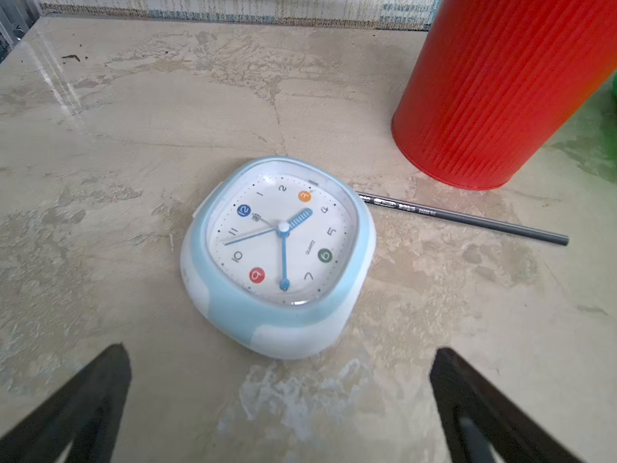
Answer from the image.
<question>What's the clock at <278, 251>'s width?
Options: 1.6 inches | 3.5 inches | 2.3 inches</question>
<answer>3.5 inches</answer>
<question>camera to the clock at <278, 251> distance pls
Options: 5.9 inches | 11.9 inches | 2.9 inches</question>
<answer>5.9 inches</answer>
